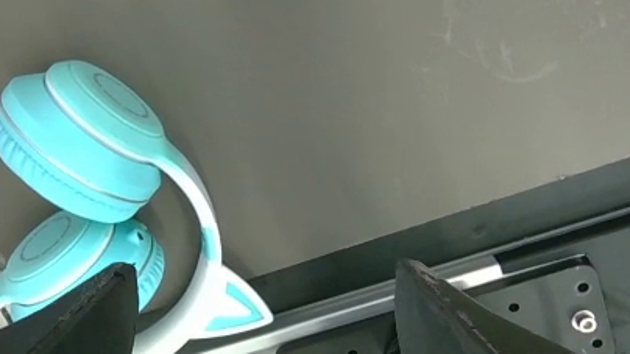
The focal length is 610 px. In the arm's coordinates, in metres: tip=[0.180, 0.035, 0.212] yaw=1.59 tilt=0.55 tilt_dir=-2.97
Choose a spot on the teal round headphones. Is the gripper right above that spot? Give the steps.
Teal round headphones: pixel (72, 128)
Where the gripper would land: (301, 118)
Gap right in the image ~ -0.100 m
Gap up in the image ~ 0.009 m
Image right, in the arm's axes = (cos(yaw), sin(yaw)) = (cos(1.59), sin(1.59)) = (-0.019, 1.000)
Image up, in the arm's axes = (-sin(yaw), cos(yaw)) = (-1.000, -0.019)
Move = gap right * image right + gap up * image up = -0.100 * (-0.019, 1.000) + 0.009 * (-1.000, -0.019) = (-0.007, -0.100) m
Target = tip + move = (0.180, 0.035) + (-0.007, -0.100) = (0.173, -0.065) m
Length of the move = sqrt((-0.007)**2 + (-0.100)**2) = 0.100 m
Lined up (within 0.02 m)? 0.100 >= 0.02, so no
